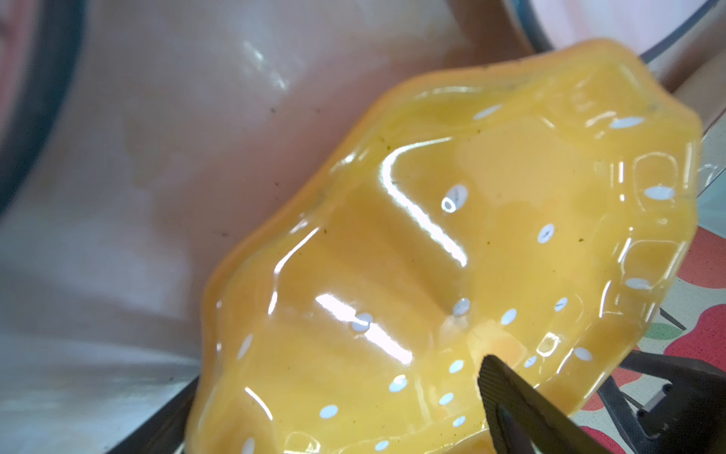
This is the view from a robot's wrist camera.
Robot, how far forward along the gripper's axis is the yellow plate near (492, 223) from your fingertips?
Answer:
Roughly 1.8 centimeters ahead of the tips.
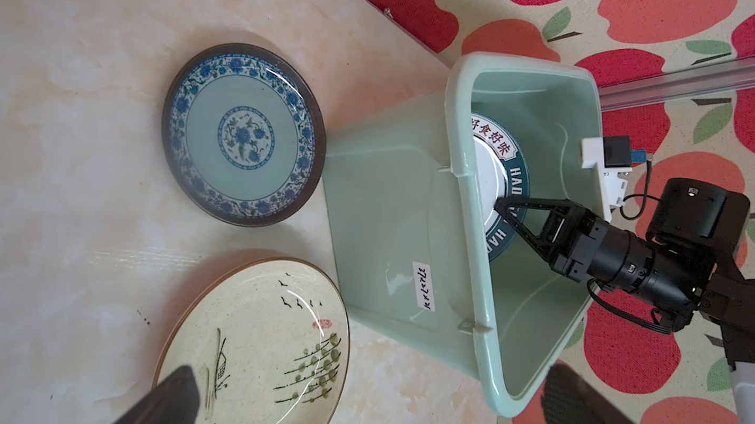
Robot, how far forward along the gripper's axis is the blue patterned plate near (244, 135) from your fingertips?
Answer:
Roughly 24.6 centimeters ahead of the tips.
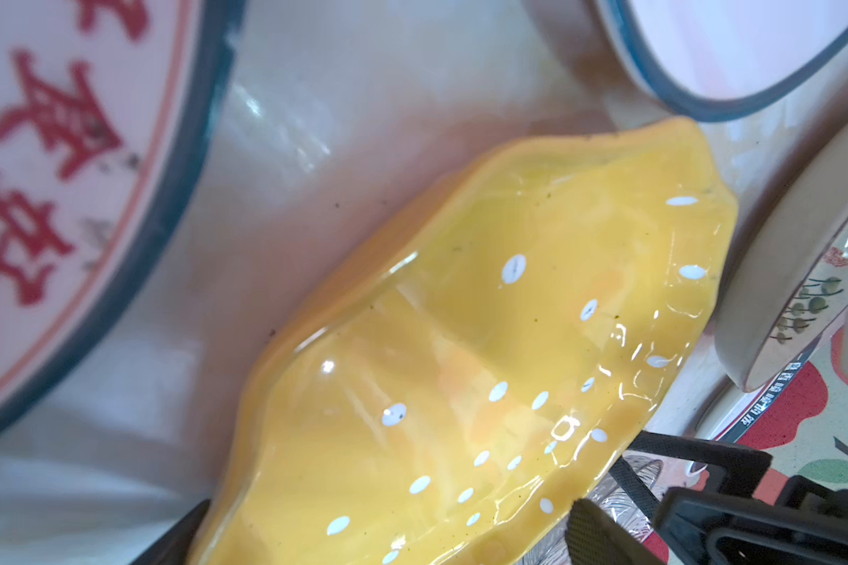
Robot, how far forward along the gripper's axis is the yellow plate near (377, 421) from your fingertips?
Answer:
Roughly 1.1 centimeters ahead of the tips.
